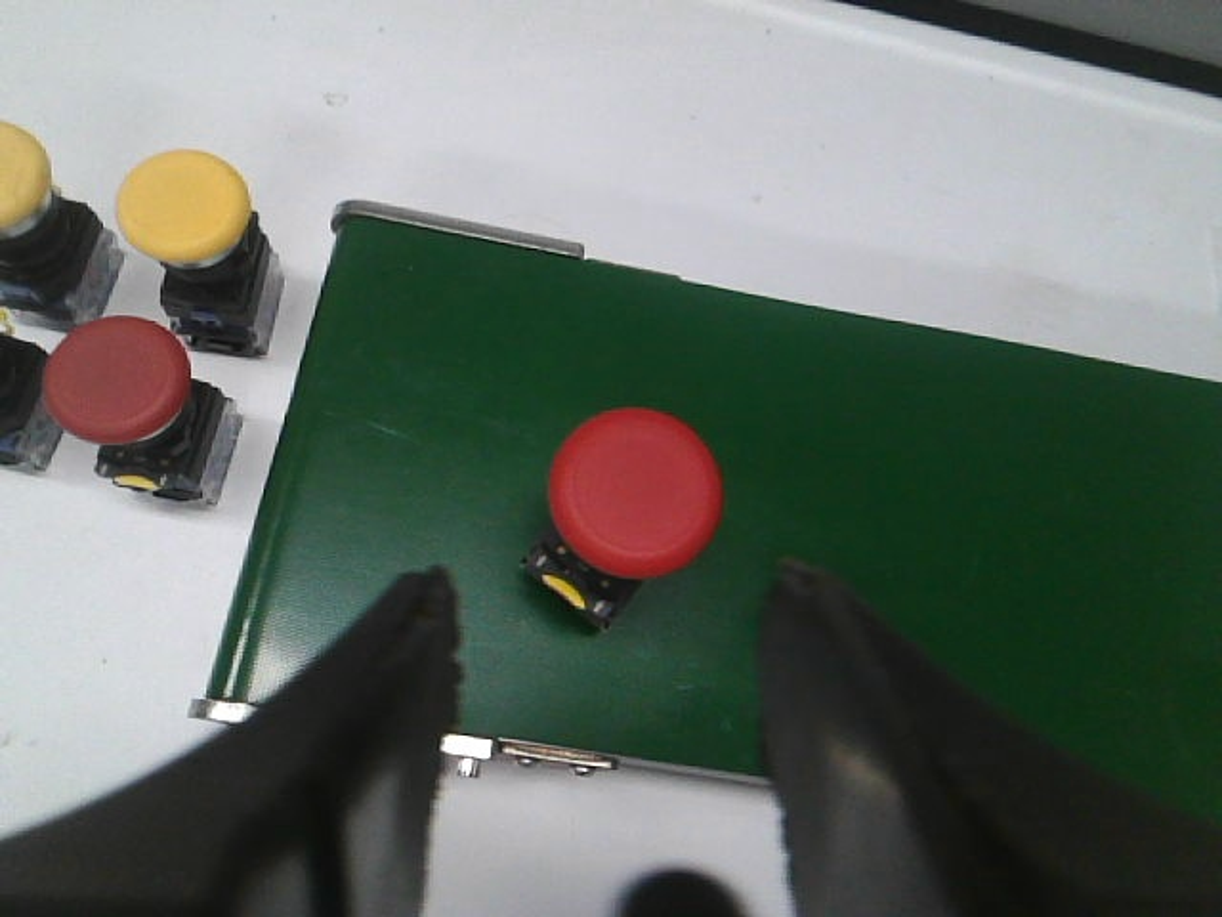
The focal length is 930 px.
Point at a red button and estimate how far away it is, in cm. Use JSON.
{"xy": [634, 486], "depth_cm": 22.4}
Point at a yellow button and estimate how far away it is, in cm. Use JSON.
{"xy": [184, 201], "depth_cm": 28.3}
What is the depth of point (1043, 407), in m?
0.310
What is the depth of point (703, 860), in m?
0.314
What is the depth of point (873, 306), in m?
0.396
